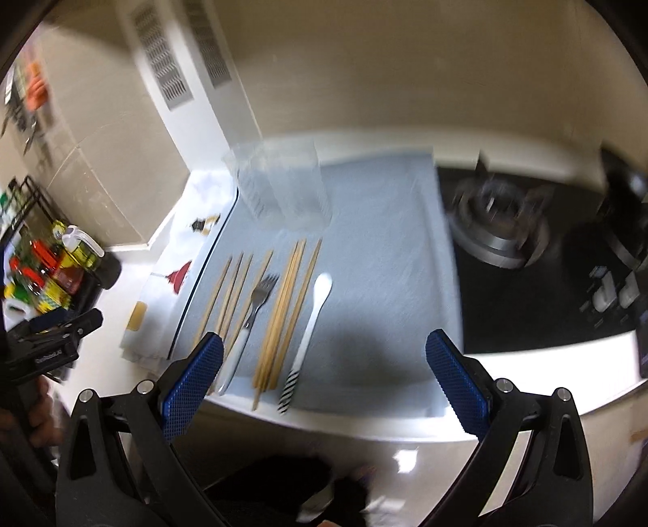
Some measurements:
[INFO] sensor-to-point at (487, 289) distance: 27.9 cm
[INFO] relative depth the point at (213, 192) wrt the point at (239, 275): 13.3 cm
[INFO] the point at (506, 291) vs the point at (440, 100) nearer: the point at (506, 291)
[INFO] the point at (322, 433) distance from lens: 22.6 cm
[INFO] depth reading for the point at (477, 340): 24.4 cm
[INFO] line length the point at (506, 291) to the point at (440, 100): 42.3 cm
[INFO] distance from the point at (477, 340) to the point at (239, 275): 35.6 cm
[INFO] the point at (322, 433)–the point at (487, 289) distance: 27.1 cm
